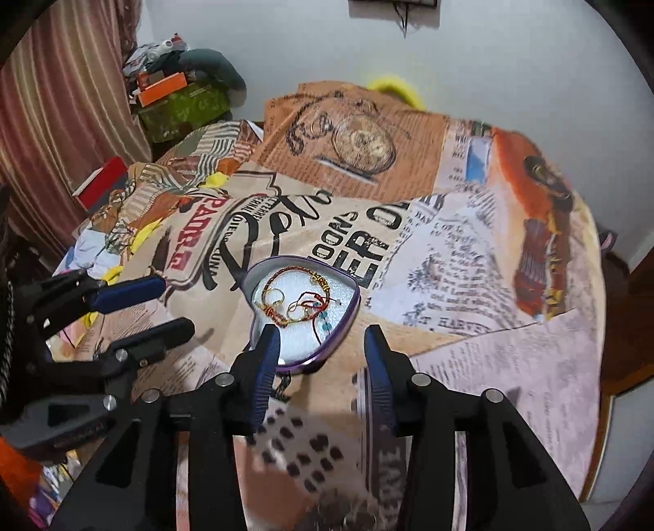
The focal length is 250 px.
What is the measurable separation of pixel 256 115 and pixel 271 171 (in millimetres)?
1306

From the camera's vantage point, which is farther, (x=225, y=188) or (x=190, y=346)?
(x=225, y=188)

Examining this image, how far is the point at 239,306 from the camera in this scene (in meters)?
0.240

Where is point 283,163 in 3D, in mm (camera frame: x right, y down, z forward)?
(-65, -199, 440)

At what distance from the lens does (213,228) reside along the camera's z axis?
0.276 m

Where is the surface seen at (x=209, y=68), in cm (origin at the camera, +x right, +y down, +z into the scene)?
(-61.7, -113.9, 98.2)

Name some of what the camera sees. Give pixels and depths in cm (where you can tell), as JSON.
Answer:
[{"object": "purple heart-shaped tin", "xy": [351, 304], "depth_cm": 20.0}, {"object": "gold ring", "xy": [277, 294]}, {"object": "gold chain bracelet", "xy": [285, 271]}]

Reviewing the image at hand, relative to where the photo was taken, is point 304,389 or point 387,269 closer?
point 304,389

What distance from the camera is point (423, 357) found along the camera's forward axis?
17.2 centimetres

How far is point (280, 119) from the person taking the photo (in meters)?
0.465

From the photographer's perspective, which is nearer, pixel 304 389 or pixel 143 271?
pixel 304 389

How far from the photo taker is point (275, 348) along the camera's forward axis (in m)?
0.110

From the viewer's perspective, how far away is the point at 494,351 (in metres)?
0.163

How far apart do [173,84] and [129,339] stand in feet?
4.799

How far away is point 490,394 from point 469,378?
11.2cm

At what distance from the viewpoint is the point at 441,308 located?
0.209 meters

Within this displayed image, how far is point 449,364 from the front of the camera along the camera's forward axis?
0.161 m

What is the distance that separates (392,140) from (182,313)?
1.584 ft
